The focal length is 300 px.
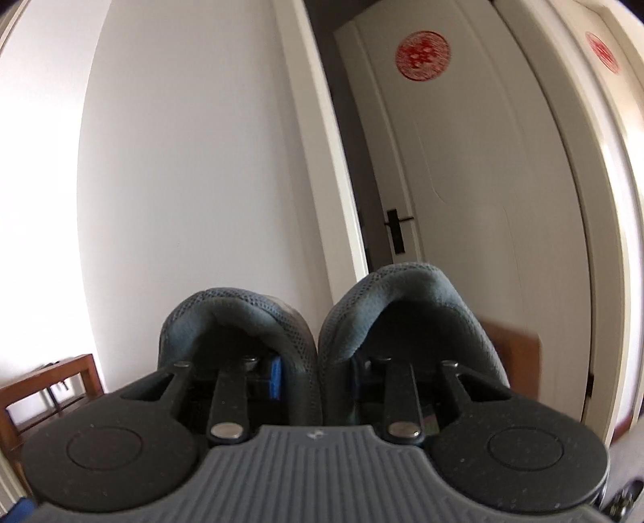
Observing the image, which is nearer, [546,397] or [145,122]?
[145,122]

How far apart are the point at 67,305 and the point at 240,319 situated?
66.3cm

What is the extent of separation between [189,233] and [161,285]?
11.8cm

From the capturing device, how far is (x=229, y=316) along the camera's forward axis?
97 millimetres

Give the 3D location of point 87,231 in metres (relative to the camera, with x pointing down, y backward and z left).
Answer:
(-0.088, -0.518, 0.529)

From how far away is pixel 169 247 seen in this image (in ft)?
1.725

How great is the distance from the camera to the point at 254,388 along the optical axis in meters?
0.083

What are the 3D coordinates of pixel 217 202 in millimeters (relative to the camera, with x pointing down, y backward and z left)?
(-127, -532, 200)

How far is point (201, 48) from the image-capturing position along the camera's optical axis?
0.554m

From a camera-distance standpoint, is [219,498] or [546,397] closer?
[219,498]

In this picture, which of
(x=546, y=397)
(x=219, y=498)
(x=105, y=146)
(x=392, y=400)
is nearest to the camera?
(x=219, y=498)

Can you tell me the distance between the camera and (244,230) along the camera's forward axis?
21.13 inches

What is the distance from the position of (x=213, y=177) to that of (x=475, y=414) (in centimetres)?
57.7

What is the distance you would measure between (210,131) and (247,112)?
0.282 feet

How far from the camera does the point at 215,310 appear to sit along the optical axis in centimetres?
9.7

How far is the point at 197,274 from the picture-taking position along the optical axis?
1.732ft

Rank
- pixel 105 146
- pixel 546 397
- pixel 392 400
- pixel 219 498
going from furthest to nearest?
pixel 546 397 → pixel 105 146 → pixel 392 400 → pixel 219 498

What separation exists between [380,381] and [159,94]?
2.484 feet

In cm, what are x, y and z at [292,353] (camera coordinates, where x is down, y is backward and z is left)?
(2.8, -9.9, 1.0)

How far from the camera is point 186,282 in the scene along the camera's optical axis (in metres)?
0.528

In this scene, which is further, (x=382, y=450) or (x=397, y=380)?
(x=397, y=380)

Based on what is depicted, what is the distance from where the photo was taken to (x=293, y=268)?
545 millimetres

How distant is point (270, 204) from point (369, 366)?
19.34 inches
